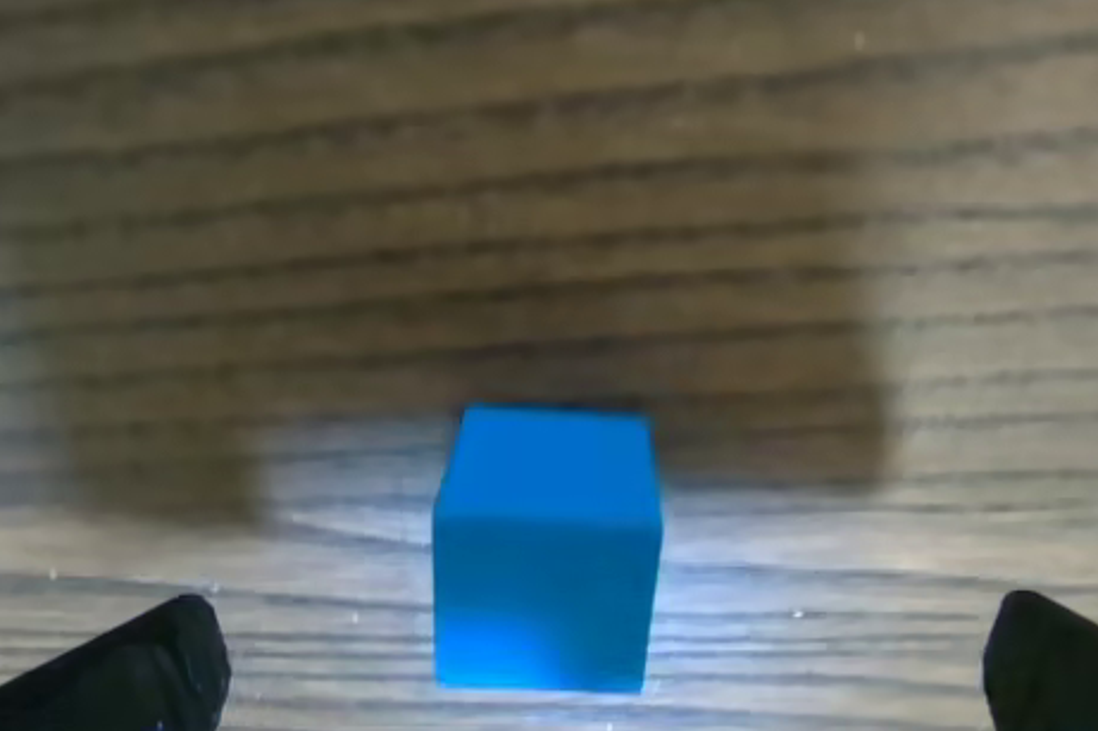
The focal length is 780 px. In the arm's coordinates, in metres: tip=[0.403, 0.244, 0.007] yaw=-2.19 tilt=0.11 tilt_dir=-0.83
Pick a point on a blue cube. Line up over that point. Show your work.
Blue cube: at (546, 548)
Spot straight below the gripper: (596, 640)
Error right in the picture ≈ -0.007 m
Error up in the picture ≈ 0.016 m
Picture right, in the arm's axes = (cos(yaw), sin(yaw)) = (cos(-2.19), sin(-2.19)) = (-0.580, -0.814)
Picture up, in the arm's axes = (-sin(yaw), cos(yaw)) = (0.814, -0.580)
Move = error right × picture right + error up × picture up = -0.007 × (-0.580, -0.814) + 0.016 × (0.814, -0.580) = (0.017, -0.004) m
New position = tip + move = (0.403, 0.244) + (0.017, -0.004) = (0.420, 0.240) m
Length of the move = √(0.017² + (-0.004)²) = 0.017 m
Lined up before the move (within 0.02 m)? 0.017 < 0.02, so yes
